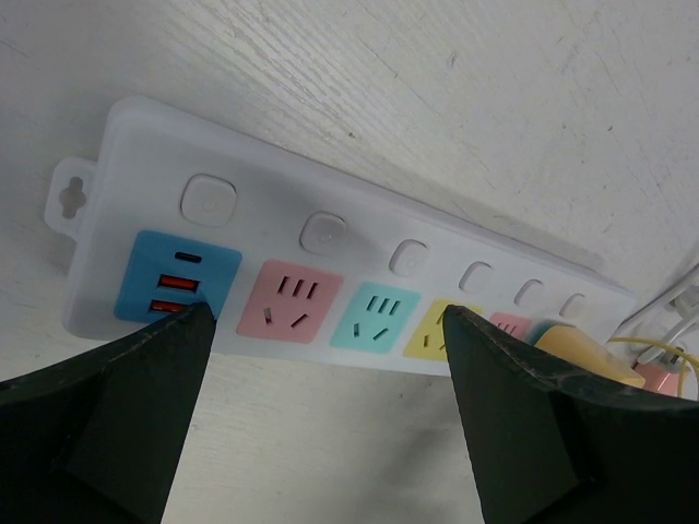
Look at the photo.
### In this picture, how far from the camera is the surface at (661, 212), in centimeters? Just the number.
28.4

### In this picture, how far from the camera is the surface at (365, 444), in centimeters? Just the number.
28.3

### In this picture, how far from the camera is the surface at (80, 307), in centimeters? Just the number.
13.3

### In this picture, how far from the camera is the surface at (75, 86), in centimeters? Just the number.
13.1

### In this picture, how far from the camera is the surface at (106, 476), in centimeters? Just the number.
8.5

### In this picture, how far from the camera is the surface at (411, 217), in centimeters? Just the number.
17.0

